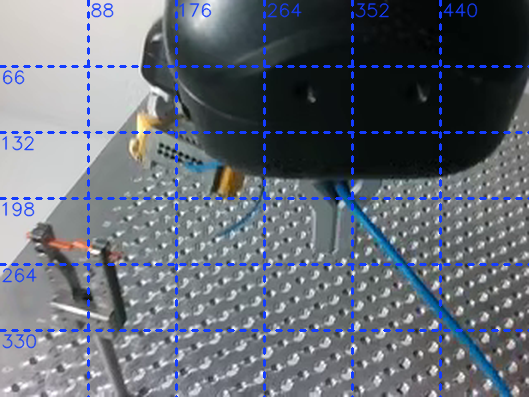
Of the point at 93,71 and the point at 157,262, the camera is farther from the point at 93,71.
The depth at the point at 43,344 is 0.361 m.
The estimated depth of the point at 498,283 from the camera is 0.420 m.
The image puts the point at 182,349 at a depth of 0.364 m.
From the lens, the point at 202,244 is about 0.435 m away.
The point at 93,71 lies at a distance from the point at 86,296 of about 1.276 m.
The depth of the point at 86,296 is 0.249 m.
